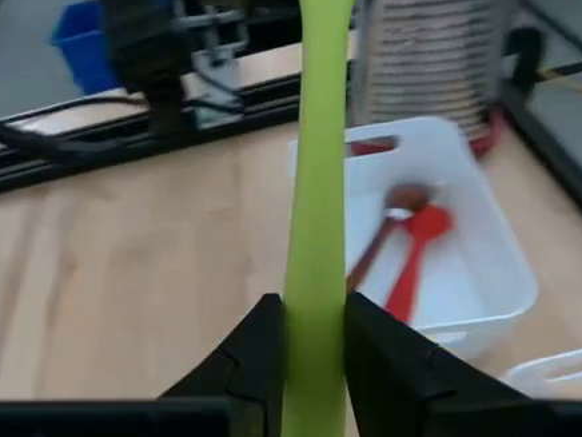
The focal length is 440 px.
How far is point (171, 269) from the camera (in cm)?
42.3
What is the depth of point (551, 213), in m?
0.376
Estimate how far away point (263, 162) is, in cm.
49.2
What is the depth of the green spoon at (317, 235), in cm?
10.0
